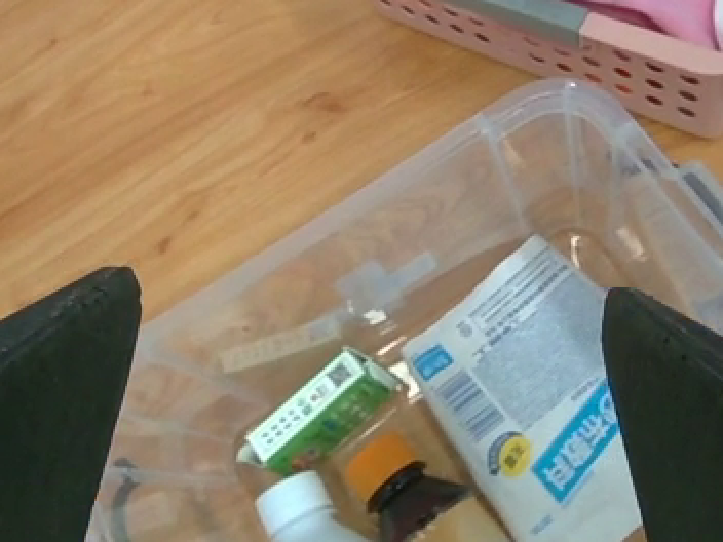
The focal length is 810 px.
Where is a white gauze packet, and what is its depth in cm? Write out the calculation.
Pixel: (510, 374)
Edges: (473, 289), (636, 529)
Size in the image = sqrt((636 - 473)^2 + (529 - 289)^2) = 290 px
Actual size: about 11.3 cm
Distance = focal length * actual size / size in the image = 810 * 11.3 / 290 = 31.6 cm
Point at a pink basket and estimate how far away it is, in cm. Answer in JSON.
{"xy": [660, 60], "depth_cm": 30.0}
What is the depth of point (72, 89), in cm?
48.9
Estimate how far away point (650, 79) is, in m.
0.343
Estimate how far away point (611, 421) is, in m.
0.315
